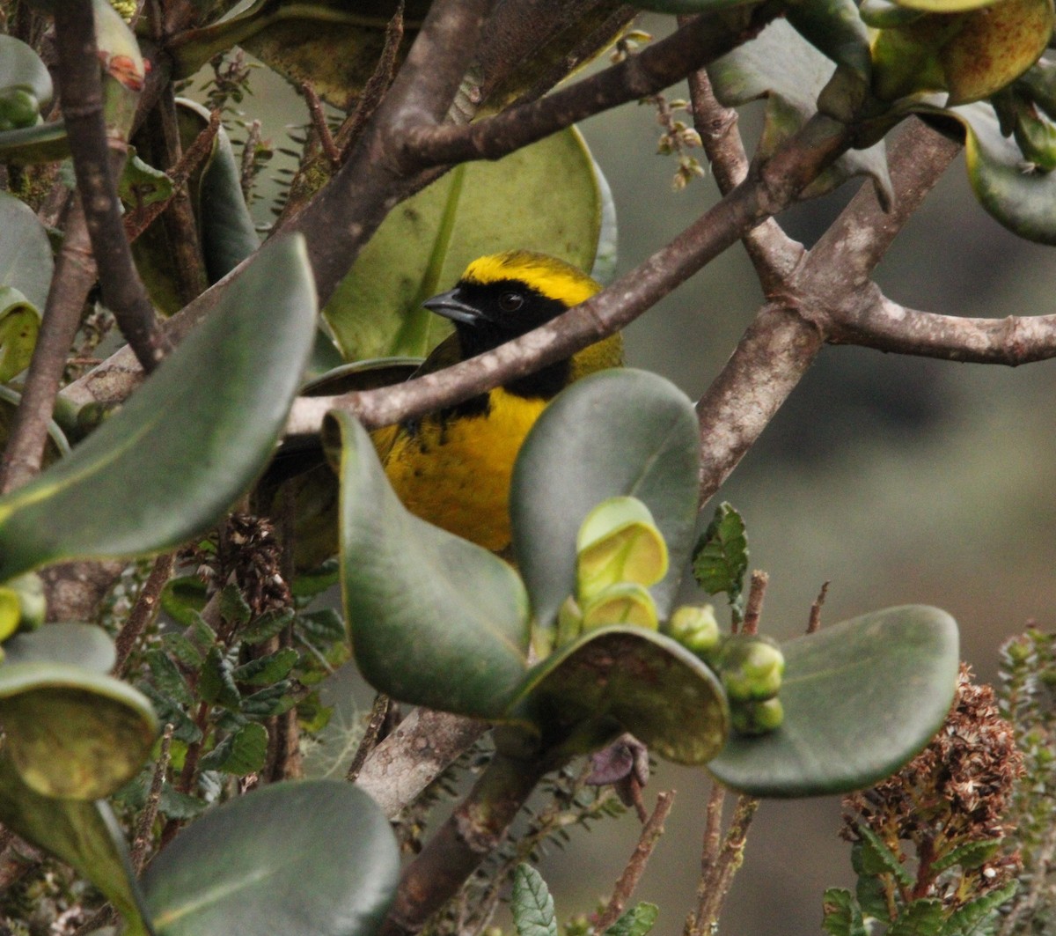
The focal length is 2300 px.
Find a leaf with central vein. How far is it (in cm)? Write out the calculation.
Location: (598, 469)
Opposite edges: (529, 593), (666, 380)
Apparent size = √((666 - 529)² + (593 - 380)²) = 253 px
Real size ≈ 5.5 cm
Depth = focal length · real size / apparent size = 2300 · 5.5 / 253 = 50.0 cm
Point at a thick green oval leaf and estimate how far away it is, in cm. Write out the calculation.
Location: (423, 596)
Opposite edges: (324, 429), (495, 717)
Apparent size = √((495 - 324)² + (717 - 429)²) = 335 px
Real size ≈ 6.6 cm
Depth = focal length · real size / apparent size = 2300 · 6.6 / 335 = 45.3 cm
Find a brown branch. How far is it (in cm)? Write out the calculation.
Location: (607, 301)
Opposite edges: (290, 432), (844, 149)
Apparent size = √((844 - 290)² + (432 - 149)²) = 622 px
Real size ≈ 14.8 cm
Depth = focal length · real size / apparent size = 2300 · 14.8 / 622 = 54.7 cm
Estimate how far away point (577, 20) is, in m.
0.779
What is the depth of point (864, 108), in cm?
52.9
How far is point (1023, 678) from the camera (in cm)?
83.5
